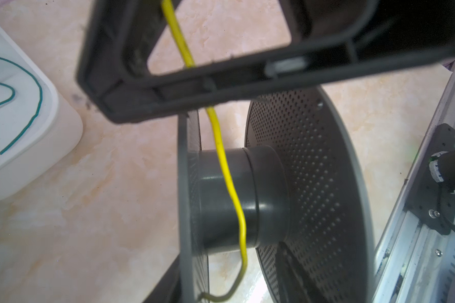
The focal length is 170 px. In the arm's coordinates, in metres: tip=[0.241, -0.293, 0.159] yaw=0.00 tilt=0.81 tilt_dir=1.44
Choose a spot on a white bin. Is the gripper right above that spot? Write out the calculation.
White bin: pixel (51, 138)
Where the gripper would land: (219, 232)
Offset right in the picture ~ -0.195 m
Offset up in the picture ~ 0.100 m
Picture right, in the arm's axes = (cos(yaw), sin(yaw)) = (cos(0.00), sin(0.00)) = (1.000, 0.000)
Picture up, in the arm's axes = (-sin(yaw), cos(yaw)) = (0.000, 1.000)
Move = offset right * picture right + offset up * picture up = -0.195 * (1.000, 0.000) + 0.100 * (0.000, 1.000) = (-0.195, 0.100) m
Target = tip + move = (0.241, -0.293) + (-0.195, 0.100) = (0.046, -0.193) m
Length of the move = sqrt((-0.195)**2 + 0.100**2) = 0.219 m
Lined up (within 0.02 m)? 0.219 >= 0.02, so no
